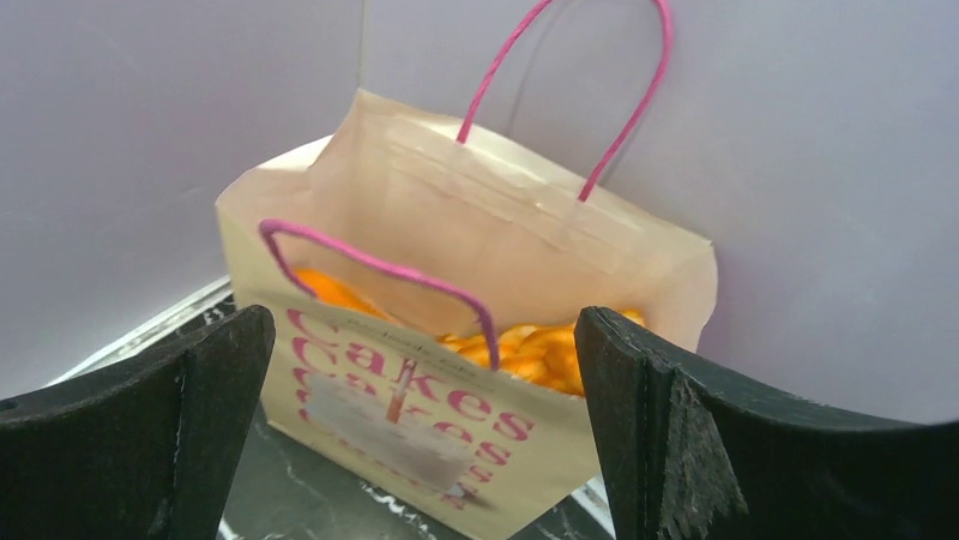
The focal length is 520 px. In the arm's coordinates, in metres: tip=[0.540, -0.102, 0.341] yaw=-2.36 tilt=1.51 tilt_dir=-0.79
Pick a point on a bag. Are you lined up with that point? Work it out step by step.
Bag: at (414, 191)
Where the gripper would land if it went straight down: (375, 519)
Offset right in the image ≈ 0.004 m
Offset up in the image ≈ 0.158 m
Image right, in the arm's axes = (cos(yaw), sin(yaw)) = (cos(-2.36), sin(-2.36)) = (-0.710, -0.704)
Image up, in the arm's axes = (-sin(yaw), cos(yaw)) = (0.704, -0.710)
Move = offset right × image right + offset up × image up = 0.004 × (-0.710, -0.704) + 0.158 × (0.704, -0.710) = (0.108, -0.115) m
Target = tip + move = (0.540, -0.102) + (0.108, -0.115) = (0.648, -0.217) m
Distance to move = √(0.108² + (-0.115)²) = 0.158 m
Lined up (within 0.02 m)? 0.158 ≥ 0.02, so no
